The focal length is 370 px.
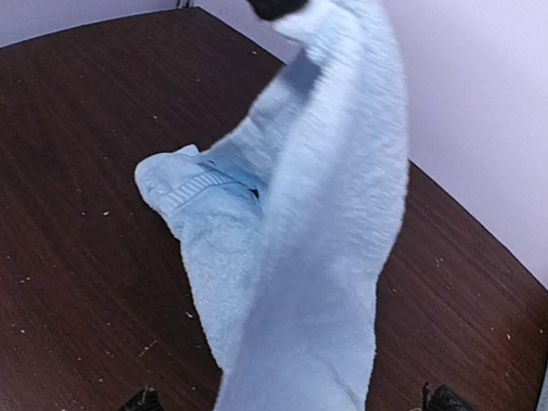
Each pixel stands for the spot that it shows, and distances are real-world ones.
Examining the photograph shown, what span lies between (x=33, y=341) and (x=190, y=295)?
0.134 m

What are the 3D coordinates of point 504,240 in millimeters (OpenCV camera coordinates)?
(355, 52, 491)

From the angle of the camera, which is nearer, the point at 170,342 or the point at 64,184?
the point at 170,342

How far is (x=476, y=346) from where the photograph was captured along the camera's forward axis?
1.147 feet

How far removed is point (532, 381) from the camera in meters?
0.338

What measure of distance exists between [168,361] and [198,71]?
1.338 feet

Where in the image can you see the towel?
[306, 283]

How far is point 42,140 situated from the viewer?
1.108 feet

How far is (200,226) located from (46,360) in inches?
6.39

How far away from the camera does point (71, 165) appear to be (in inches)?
13.05

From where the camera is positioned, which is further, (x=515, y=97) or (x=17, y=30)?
(x=17, y=30)

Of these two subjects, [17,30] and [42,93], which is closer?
[42,93]

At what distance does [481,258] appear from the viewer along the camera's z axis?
1.475 feet

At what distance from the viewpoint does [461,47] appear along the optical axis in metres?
0.423

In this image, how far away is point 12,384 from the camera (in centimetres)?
19.4

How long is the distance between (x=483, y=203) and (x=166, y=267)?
453mm

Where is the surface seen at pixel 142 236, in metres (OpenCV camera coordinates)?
(-0.116, 0.027, 0.311)

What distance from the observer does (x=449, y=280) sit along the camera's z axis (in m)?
0.402
